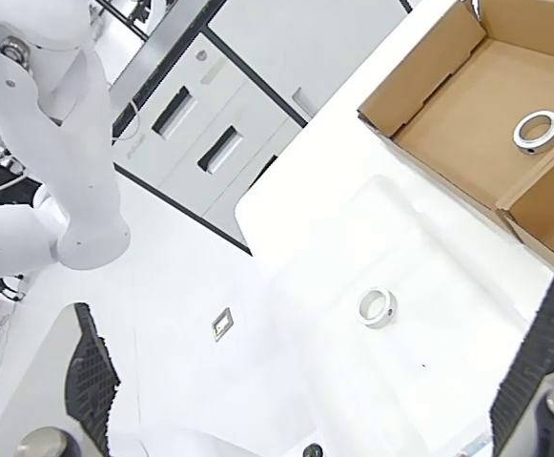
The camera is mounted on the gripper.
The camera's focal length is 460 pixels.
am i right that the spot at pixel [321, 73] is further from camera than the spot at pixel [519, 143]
yes
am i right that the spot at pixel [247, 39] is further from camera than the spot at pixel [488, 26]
yes
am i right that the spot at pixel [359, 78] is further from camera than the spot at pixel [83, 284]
no
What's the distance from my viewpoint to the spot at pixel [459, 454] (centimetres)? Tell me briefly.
37.1 cm.
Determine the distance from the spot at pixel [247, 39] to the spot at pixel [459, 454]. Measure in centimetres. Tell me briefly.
About 91.9 cm apart.
